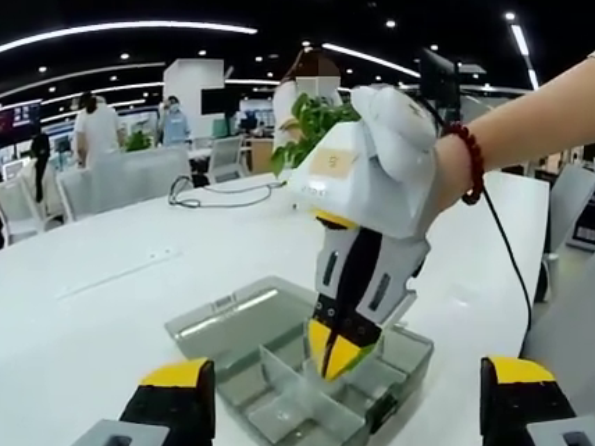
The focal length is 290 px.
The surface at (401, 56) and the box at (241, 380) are 6293 mm apart.
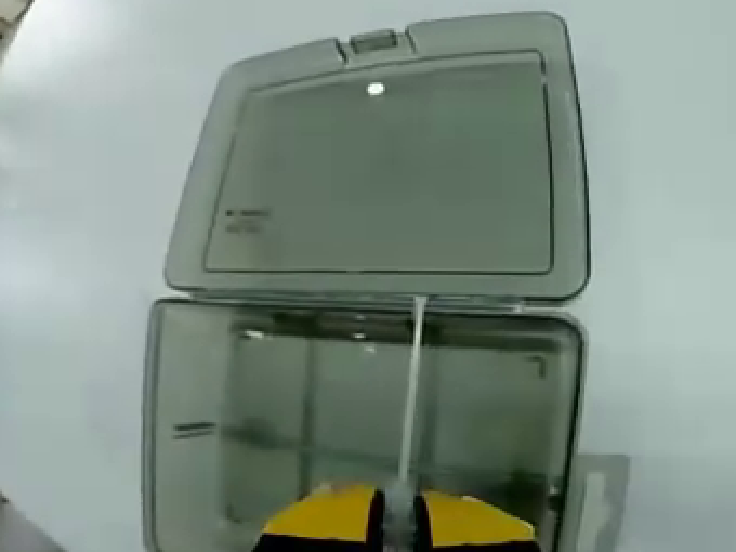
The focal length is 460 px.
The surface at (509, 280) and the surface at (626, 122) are 97 mm apart.
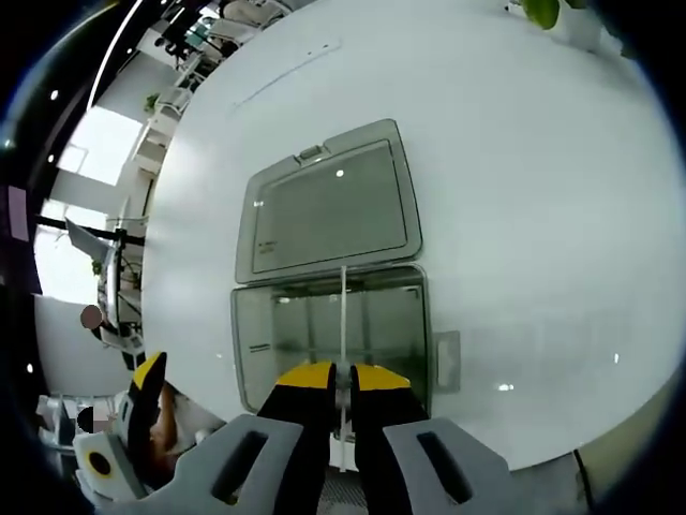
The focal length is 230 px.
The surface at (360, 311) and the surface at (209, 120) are 597 mm apart.
